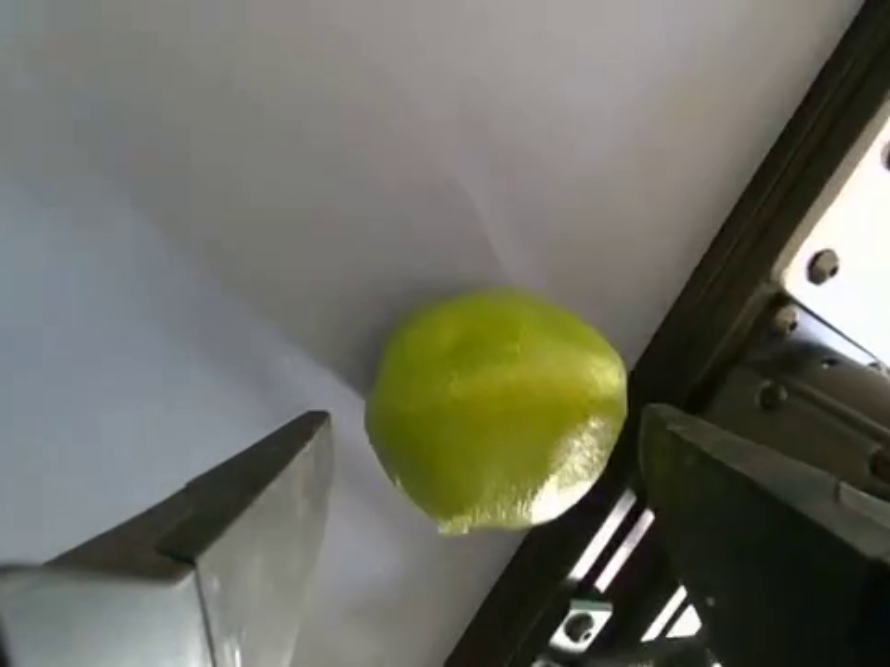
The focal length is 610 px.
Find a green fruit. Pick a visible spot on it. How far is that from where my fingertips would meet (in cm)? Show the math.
Where the fingertips would meet: pixel (482, 440), depth ≈ 10.9 cm
Green fruit: pixel (495, 402), depth ≈ 11.1 cm
Forward = object depth − fingertip depth = 11.1 − 10.9 = 0.2 cm
Right of the fingertips ≈ 0.3 cm
Down from the fingertips ≈ -0.7 cm
Straight-line distance = √(forward² + right² + down²) = √(0.2² + 0.3² + (-0.7)²) = 0.8 cm
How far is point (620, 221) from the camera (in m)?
0.155
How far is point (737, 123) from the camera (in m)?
0.153
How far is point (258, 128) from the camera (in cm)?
12.2
